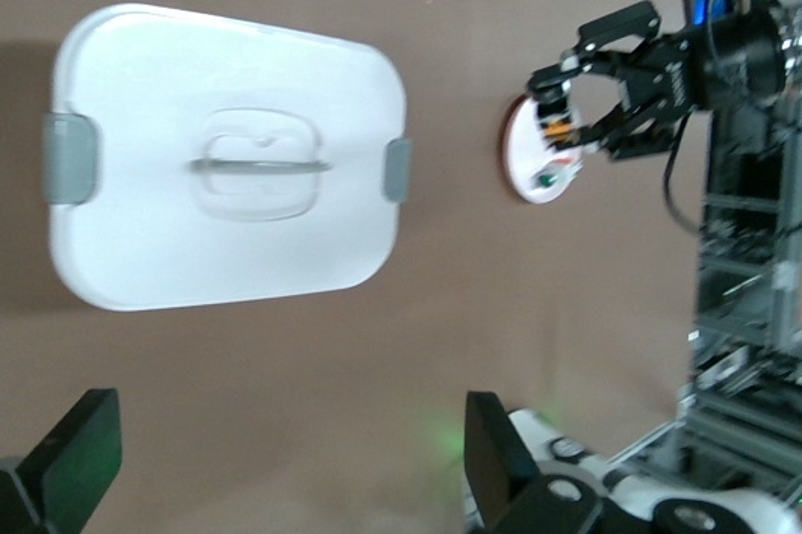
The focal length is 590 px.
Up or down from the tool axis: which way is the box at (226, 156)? up
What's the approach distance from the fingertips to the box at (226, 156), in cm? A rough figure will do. ~33 centimetres
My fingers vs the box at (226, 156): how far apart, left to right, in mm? 76 millimetres left
